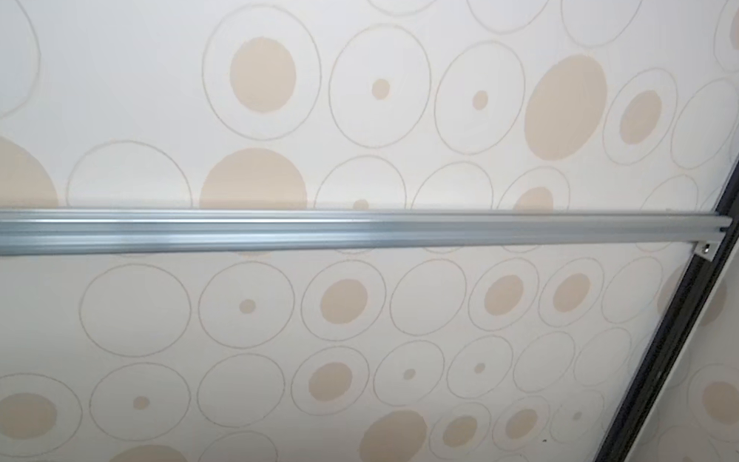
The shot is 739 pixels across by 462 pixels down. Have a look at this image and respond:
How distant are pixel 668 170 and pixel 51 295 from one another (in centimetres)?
73.0

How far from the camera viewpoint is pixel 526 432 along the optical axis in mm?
795

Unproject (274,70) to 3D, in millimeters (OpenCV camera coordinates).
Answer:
(-85, -129, 444)

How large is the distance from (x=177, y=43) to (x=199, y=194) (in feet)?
0.40

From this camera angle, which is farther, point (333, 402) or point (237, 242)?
point (333, 402)

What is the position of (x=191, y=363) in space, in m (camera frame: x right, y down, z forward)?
(-0.198, 0.139, 0.532)

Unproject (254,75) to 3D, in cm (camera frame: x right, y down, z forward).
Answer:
(-10.1, -12.4, 43.9)

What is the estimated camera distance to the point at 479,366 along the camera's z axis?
0.70 meters

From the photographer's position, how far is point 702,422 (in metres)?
0.76

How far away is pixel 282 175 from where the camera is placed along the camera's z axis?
1.590 feet

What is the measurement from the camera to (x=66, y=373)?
0.48m

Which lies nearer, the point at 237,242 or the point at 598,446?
the point at 237,242

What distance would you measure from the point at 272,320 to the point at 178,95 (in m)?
0.24

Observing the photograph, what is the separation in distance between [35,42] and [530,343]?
65.7 cm

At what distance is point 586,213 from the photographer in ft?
2.10

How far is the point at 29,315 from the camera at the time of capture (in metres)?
0.45

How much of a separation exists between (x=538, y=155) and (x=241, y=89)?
33.9cm

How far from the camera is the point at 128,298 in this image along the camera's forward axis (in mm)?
478

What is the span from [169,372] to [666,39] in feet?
2.13

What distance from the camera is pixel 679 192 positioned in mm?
697

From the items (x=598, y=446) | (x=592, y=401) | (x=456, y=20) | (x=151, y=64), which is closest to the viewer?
(x=151, y=64)

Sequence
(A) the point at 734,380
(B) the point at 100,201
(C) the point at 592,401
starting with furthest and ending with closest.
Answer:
(C) the point at 592,401, (A) the point at 734,380, (B) the point at 100,201

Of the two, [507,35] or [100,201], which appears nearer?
[100,201]
